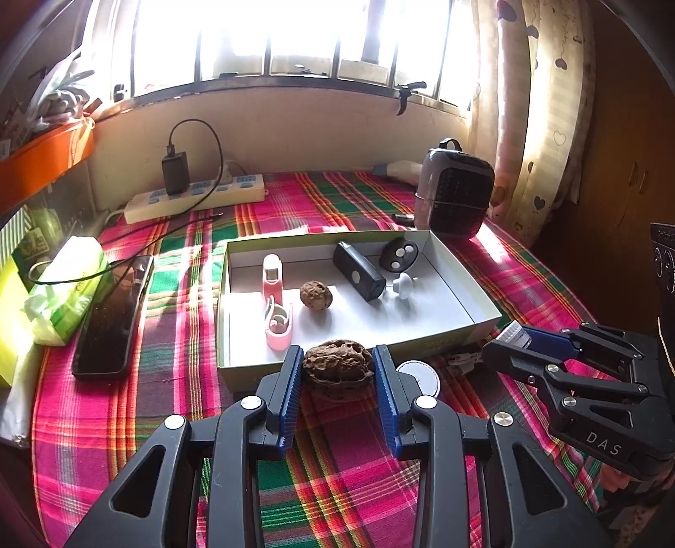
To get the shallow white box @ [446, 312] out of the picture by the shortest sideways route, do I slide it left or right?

right

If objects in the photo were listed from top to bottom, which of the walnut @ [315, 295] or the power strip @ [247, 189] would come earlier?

the power strip

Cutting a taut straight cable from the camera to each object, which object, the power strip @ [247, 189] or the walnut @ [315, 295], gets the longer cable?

the power strip

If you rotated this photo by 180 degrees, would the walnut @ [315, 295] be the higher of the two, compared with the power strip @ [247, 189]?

yes

